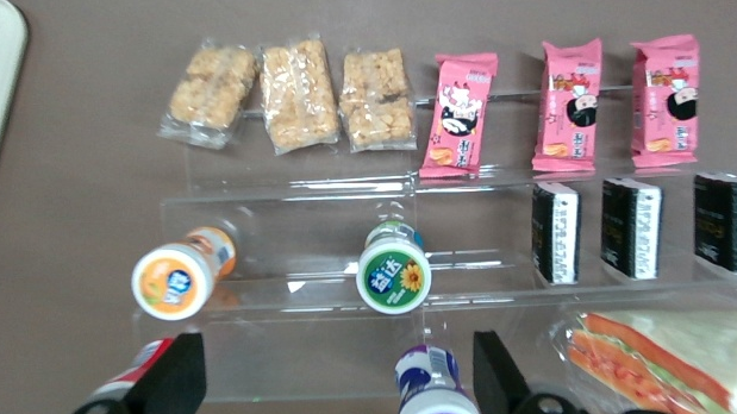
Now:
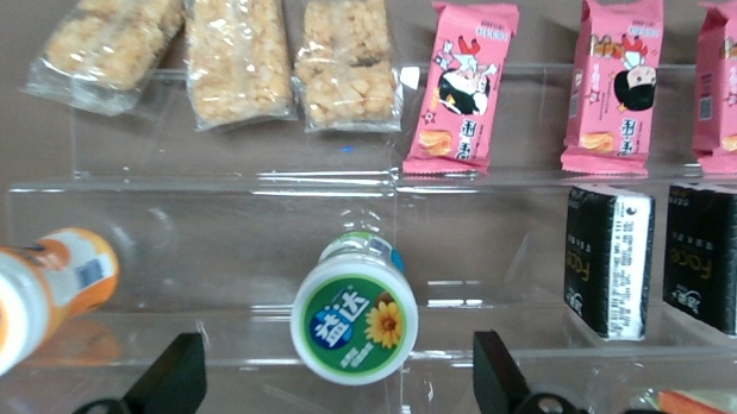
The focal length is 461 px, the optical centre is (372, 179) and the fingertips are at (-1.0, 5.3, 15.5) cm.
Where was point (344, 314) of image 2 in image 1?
[387, 273]
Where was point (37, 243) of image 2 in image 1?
[191, 237]
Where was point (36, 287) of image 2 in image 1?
[206, 264]
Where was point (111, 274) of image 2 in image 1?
[232, 255]
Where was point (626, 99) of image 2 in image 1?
[576, 119]
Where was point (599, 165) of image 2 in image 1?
[559, 165]
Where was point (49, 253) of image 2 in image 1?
[201, 244]
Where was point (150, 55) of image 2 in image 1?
[238, 102]
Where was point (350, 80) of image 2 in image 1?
[379, 115]
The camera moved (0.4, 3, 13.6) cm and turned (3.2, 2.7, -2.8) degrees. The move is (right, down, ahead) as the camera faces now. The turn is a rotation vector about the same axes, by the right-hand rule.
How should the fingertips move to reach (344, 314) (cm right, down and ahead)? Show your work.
Match in image 1: (387, 273)
Lens distortion: small, but the parallax is too slight for a reliable depth
Estimated depth ≈ 19.6 cm
Right of the camera = (x - centre x) × depth / focal length = (344 - 372) × 19.6 / 461 = -1.2 cm
Down from the camera = (y - centre y) × depth / focal length = (314 - 179) × 19.6 / 461 = 5.7 cm
Offset = (right, down, depth) - fingertips = (-1.2, 5.7, 19.6) - (-1.0, 5.3, 15.5) = (-0.2, 0.4, 4.1) cm
Between the fingers? no
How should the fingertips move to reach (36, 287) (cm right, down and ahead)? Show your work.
Match in image 1: (206, 264)
Lens distortion: small
Without the rotation = (206, 264) rotated by (-3.2, -2.7, 2.8) degrees = (174, 284)
Parallax in x = 174 - 36 = 138 px
Pixels from centre = 174 - 372 = -198 px
Depth = (focal length × move right - pixels from centre × move ahead) / parallax = (461 × 0.4 - (-198) × 13.6) / 138 = (184.4 - (-2692.8)) / 138 = 2877.2 / 138 = 20.8 cm
Right of the camera ≈ -15.4 cm
Down from the camera ≈ 5.0 cm
Offset = (right, down, depth) - fingertips = (-15.4, 5.0, 20.8) - (-1.0, 5.3, 15.5) = (-14.4, -0.3, 5.3) cm
Between the fingers? no
